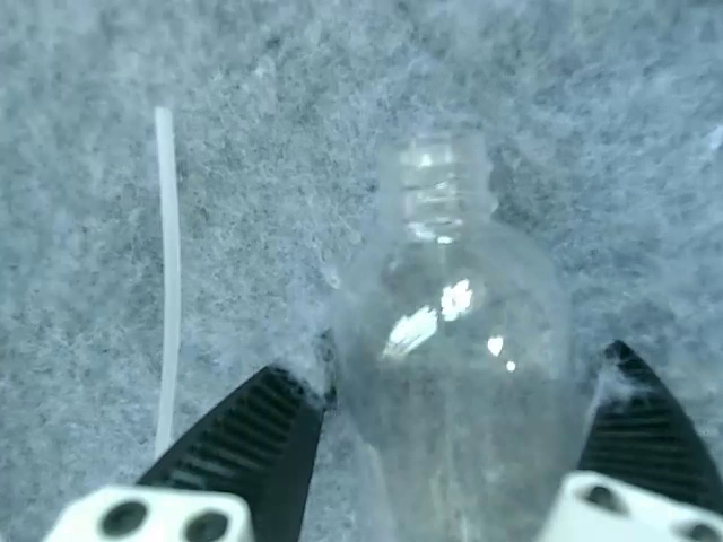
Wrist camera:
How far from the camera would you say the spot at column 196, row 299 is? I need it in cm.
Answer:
11.8 centimetres.
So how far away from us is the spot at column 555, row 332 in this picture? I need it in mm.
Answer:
106 millimetres.
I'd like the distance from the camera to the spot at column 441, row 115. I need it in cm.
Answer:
10.1 centimetres.
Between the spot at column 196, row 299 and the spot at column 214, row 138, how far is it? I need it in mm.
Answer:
37 millimetres.
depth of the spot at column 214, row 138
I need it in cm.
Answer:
10.6 centimetres.
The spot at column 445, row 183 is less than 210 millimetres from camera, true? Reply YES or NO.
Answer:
YES.
